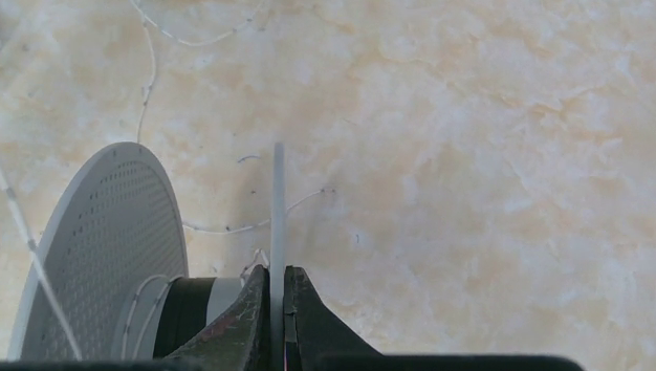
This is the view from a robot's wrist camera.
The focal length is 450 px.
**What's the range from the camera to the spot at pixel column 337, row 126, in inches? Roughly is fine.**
15in

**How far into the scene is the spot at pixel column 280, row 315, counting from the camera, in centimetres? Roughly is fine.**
10cm

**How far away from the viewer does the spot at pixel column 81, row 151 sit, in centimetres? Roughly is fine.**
36cm

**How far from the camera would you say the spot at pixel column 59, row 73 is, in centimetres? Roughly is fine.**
36cm

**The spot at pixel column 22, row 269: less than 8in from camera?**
no

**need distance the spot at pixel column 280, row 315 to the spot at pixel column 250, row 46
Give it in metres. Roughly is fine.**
0.31m

